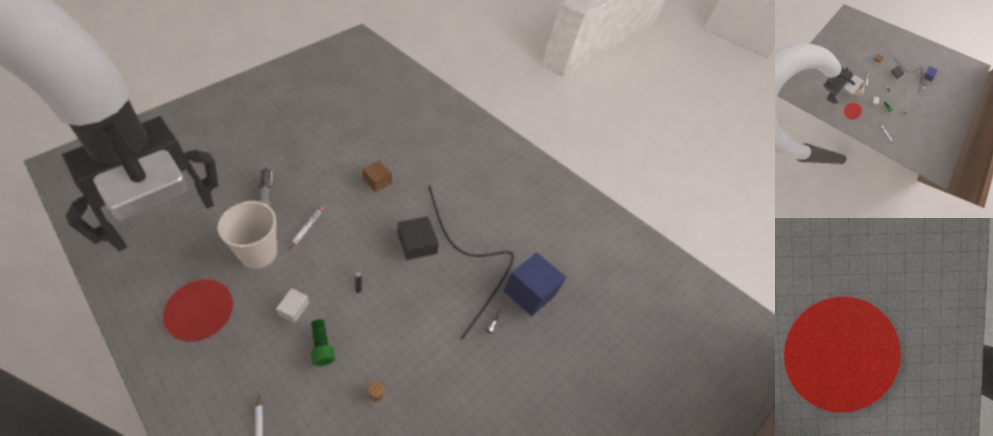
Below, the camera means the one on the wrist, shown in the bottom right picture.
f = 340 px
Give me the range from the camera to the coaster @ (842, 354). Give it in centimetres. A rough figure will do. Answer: The estimated depth of the coaster @ (842, 354) from the camera is 28 centimetres.
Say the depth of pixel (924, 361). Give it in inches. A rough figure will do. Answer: The estimated depth of pixel (924, 361) from the camera is 12 inches.
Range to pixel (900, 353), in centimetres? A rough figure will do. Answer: The range from the camera to pixel (900, 353) is 29 centimetres.
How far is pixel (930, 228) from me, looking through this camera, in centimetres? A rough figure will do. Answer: The camera sees pixel (930, 228) at a depth of 29 centimetres.
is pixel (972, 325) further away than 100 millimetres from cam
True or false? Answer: True
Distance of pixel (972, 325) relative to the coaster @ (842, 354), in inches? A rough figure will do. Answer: The coaster @ (842, 354) and pixel (972, 325) are 4 inches apart.
